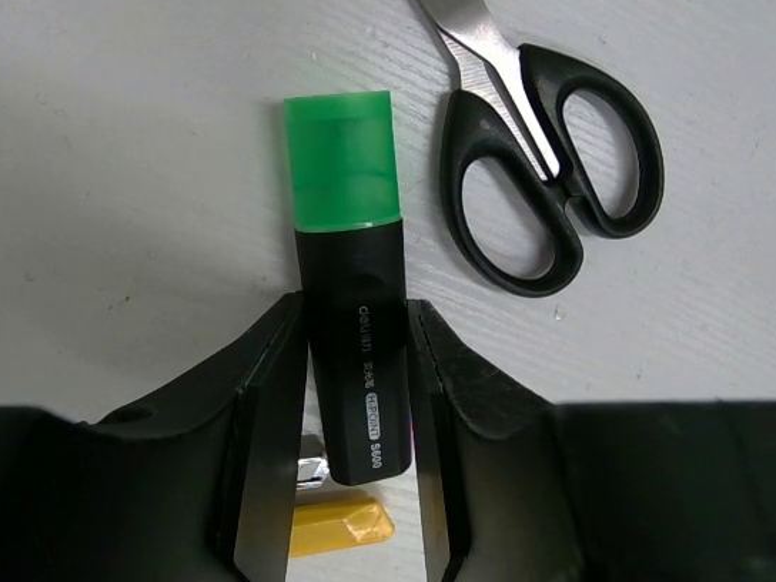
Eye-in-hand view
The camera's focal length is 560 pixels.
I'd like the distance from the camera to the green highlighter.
~124 millimetres

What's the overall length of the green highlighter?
~99 millimetres

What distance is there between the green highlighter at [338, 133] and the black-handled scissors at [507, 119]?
~49 millimetres

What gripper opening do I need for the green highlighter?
~25 millimetres

